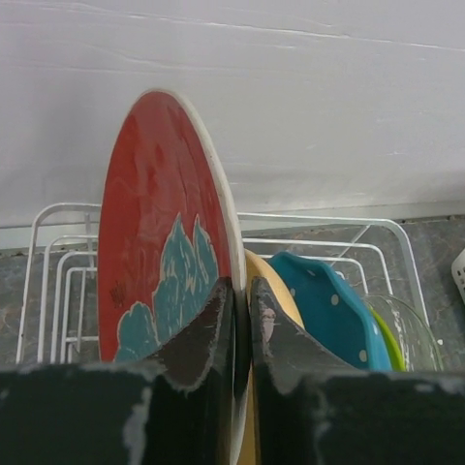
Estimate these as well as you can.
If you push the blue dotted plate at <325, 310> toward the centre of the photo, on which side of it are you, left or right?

right

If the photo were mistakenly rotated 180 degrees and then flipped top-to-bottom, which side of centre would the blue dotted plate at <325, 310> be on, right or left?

left

